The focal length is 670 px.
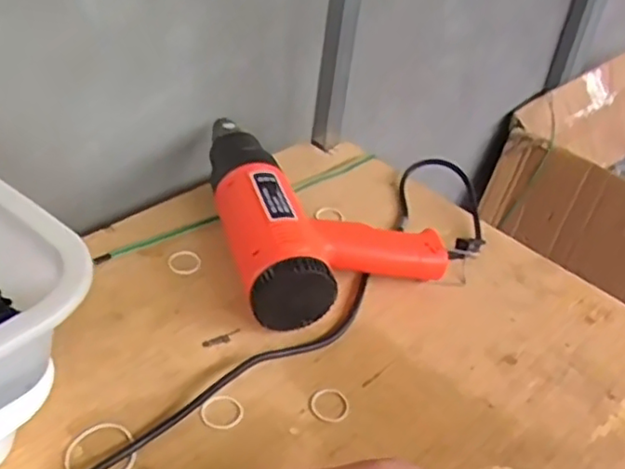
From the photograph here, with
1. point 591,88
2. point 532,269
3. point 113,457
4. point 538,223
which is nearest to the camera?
point 113,457

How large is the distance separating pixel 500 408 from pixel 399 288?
142 mm

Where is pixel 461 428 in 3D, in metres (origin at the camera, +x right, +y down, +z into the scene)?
(0.112, 0.145, 0.502)

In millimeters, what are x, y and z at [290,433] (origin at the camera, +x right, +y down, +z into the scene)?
(-16, 143, 482)

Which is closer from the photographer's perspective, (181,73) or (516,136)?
(181,73)

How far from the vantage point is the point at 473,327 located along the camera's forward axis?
58.3 cm

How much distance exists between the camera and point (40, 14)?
1.893 feet

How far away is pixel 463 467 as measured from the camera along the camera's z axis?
0.475 m

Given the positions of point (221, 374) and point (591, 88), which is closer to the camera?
point (221, 374)

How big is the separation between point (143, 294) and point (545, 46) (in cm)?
124.7

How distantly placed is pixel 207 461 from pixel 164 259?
213 mm

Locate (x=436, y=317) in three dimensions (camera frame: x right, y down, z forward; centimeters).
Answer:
(10.8, 7.3, 58.6)

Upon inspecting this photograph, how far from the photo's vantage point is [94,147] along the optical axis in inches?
26.43

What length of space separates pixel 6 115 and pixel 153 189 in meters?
0.198

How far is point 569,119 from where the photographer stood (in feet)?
5.068

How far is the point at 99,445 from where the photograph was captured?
1.495 feet

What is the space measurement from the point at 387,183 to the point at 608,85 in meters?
1.209

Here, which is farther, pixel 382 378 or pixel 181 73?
pixel 181 73

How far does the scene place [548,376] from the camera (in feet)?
1.811

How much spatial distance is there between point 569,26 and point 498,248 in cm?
111.3

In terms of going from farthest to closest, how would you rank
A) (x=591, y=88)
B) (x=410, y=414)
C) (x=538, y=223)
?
1. (x=591, y=88)
2. (x=538, y=223)
3. (x=410, y=414)

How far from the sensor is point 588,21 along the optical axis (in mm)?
1647

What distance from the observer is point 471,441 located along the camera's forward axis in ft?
1.620
